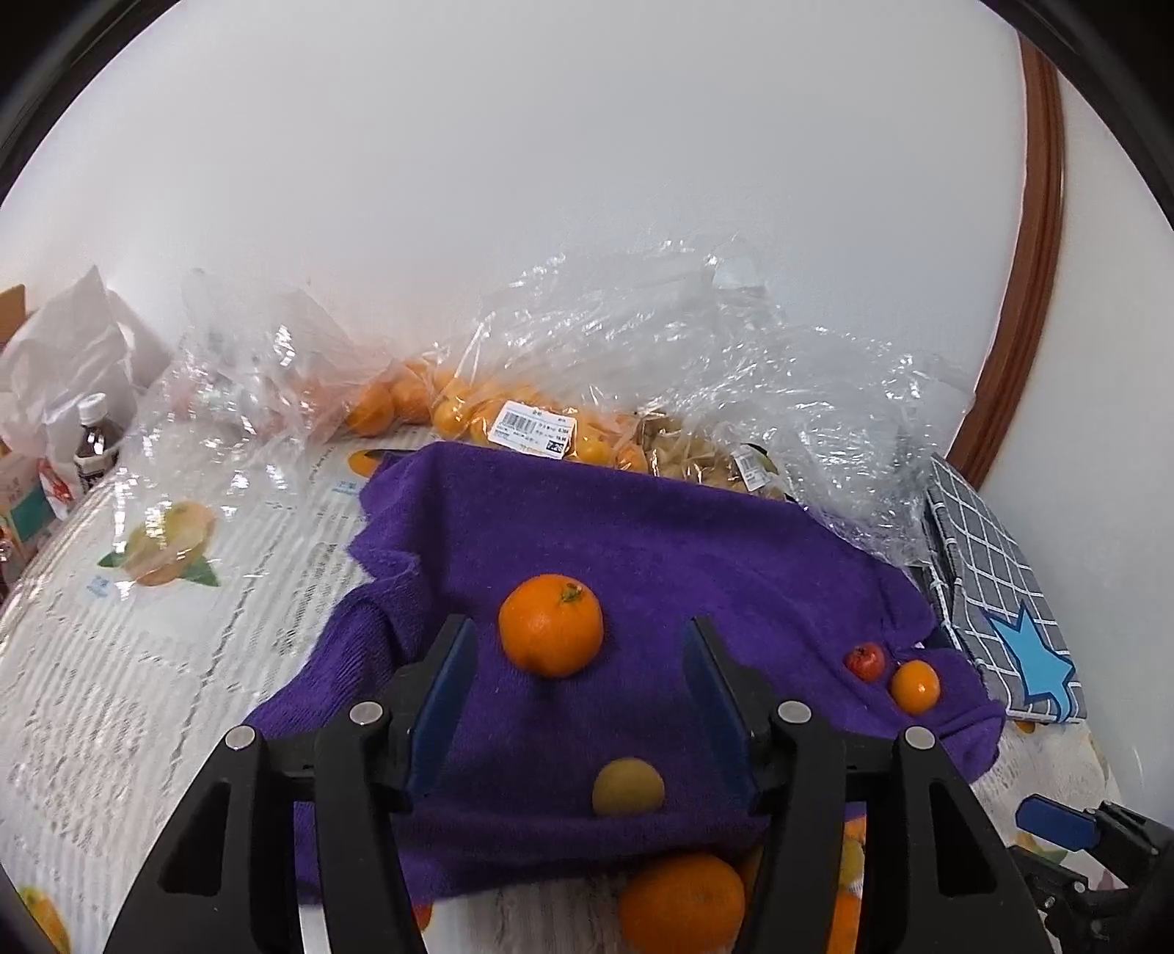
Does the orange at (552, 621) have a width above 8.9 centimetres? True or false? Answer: false
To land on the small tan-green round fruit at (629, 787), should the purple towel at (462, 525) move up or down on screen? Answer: down
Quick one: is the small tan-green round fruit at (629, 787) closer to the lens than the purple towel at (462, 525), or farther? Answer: closer
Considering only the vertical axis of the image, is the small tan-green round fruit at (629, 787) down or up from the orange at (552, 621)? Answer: down
